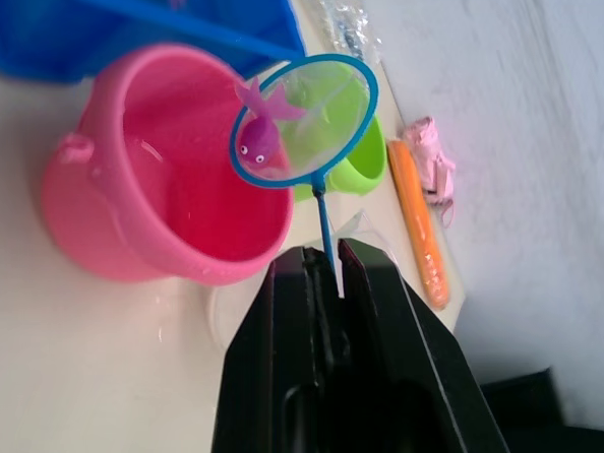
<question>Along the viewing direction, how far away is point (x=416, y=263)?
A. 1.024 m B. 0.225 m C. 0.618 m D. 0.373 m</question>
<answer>C</answer>
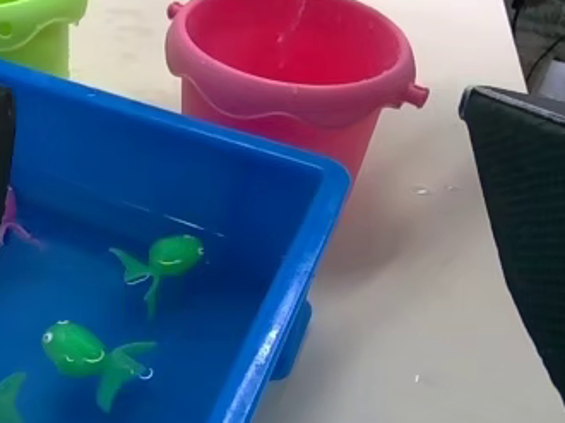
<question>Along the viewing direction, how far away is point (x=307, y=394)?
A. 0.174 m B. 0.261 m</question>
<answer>B</answer>
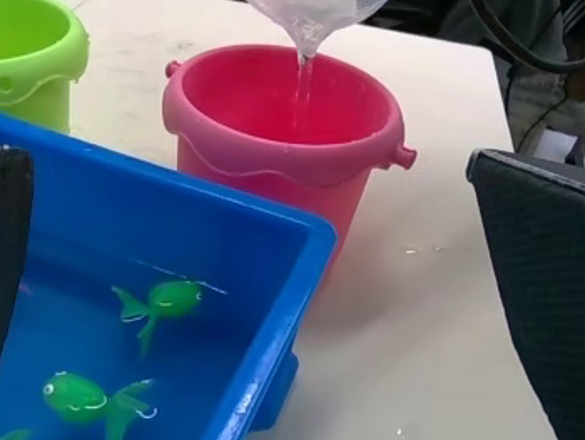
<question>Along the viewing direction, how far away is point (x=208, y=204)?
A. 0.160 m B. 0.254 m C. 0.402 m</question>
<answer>B</answer>
